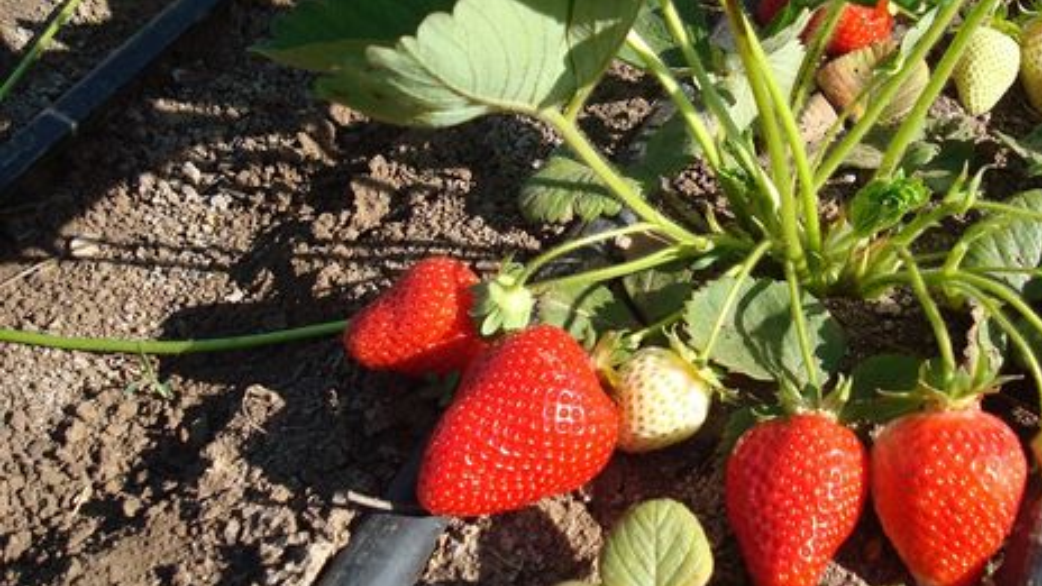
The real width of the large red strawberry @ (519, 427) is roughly thirty-eight millimetres.
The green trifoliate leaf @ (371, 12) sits four hundred seventy-four millimetres from the camera.
